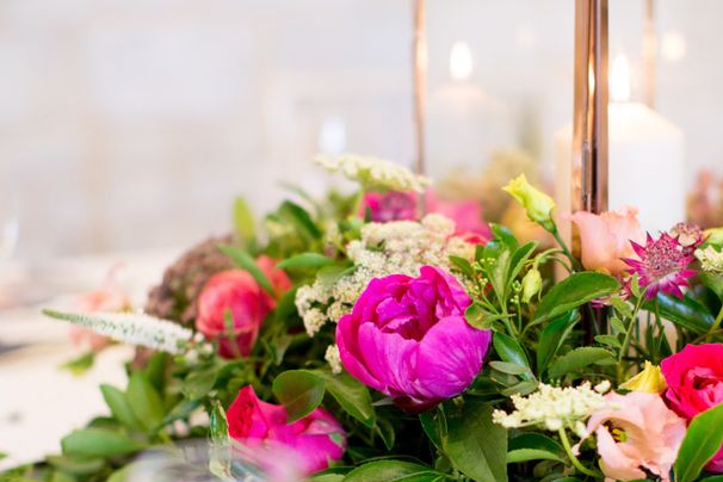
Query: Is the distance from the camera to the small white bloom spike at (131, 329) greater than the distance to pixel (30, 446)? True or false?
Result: False
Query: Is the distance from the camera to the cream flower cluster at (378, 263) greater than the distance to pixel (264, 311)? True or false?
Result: False
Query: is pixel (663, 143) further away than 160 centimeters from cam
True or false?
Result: False
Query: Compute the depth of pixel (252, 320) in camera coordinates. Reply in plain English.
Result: The estimated depth of pixel (252, 320) from the camera is 83.5 centimeters.
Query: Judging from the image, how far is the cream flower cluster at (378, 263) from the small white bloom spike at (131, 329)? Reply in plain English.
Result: The cream flower cluster at (378, 263) and the small white bloom spike at (131, 329) are 15.6 centimeters apart.
